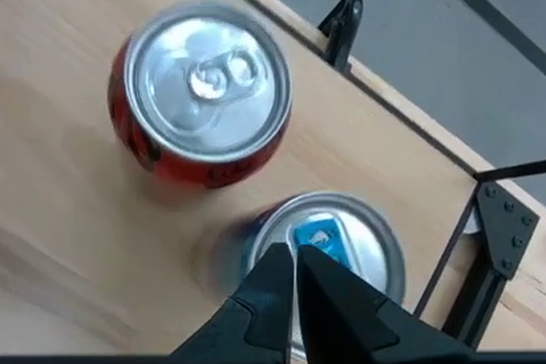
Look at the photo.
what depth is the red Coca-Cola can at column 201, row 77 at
13.8 centimeters.
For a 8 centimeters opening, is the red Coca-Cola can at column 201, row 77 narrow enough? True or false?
True
